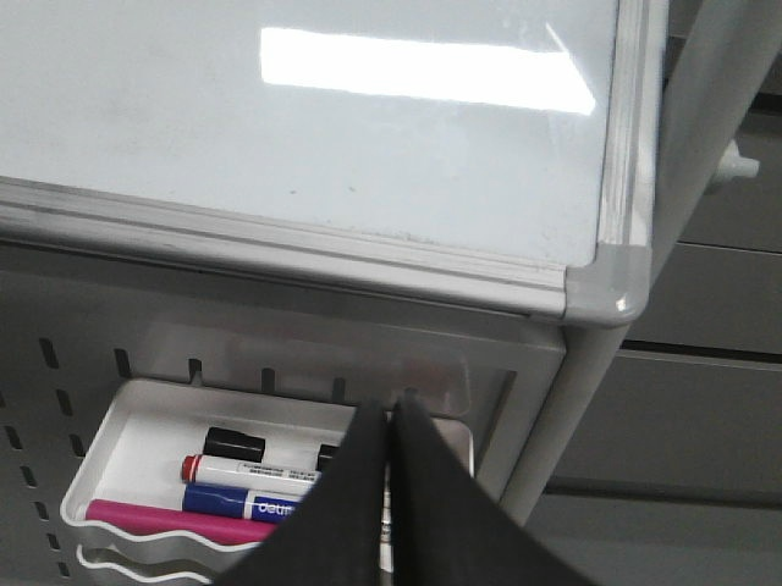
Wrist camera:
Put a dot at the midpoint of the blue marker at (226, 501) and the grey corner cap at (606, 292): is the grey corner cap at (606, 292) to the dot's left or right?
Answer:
Right
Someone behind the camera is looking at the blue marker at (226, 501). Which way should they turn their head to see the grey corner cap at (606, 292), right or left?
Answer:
Right
